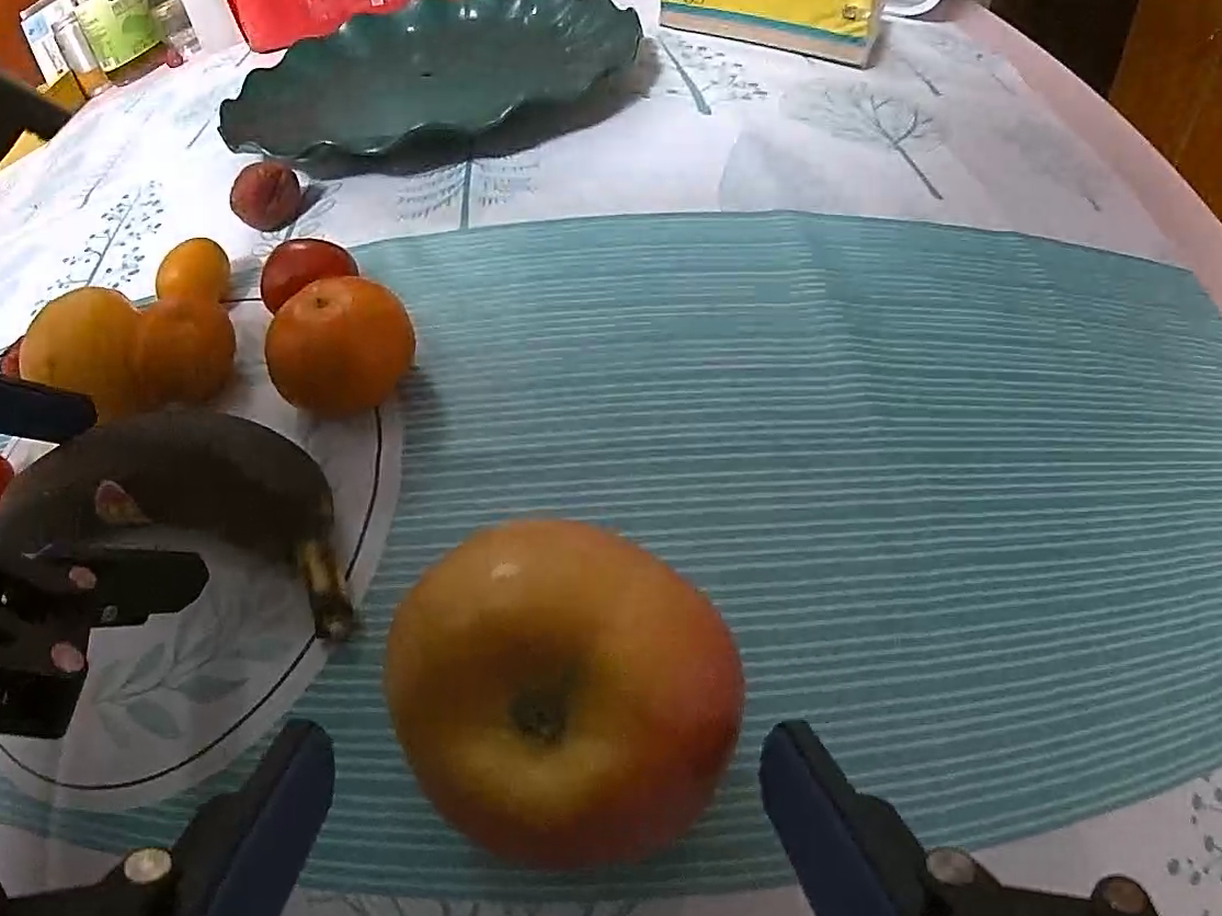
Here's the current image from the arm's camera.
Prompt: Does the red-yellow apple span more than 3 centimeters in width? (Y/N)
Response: Y.

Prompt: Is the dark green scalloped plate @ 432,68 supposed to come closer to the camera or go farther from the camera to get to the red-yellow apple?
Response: Closer.

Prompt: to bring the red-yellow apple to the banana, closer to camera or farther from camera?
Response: Farther.

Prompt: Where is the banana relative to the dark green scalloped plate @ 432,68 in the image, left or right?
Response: Left.

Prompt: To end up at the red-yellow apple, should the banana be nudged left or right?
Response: Right.

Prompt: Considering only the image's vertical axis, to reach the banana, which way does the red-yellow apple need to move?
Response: Up.

